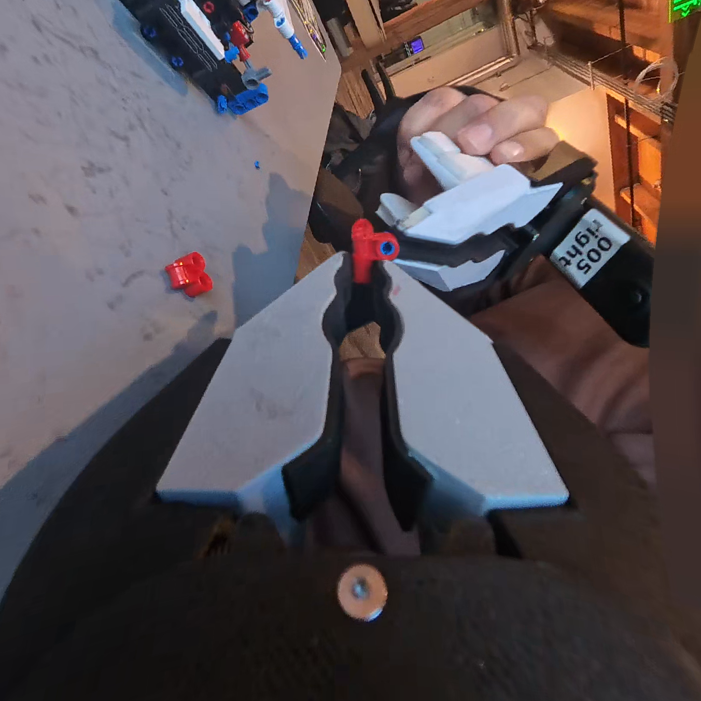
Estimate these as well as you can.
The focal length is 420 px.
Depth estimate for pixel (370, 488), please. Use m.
Approximately 0.230 meters.
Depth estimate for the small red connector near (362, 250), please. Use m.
Approximately 0.134 meters.
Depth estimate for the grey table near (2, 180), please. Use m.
Approximately 0.104 meters.
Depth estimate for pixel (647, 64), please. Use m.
Approximately 3.821 meters.
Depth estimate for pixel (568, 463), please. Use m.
Approximately 0.070 meters.
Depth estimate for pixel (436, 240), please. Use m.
Approximately 0.151 meters.
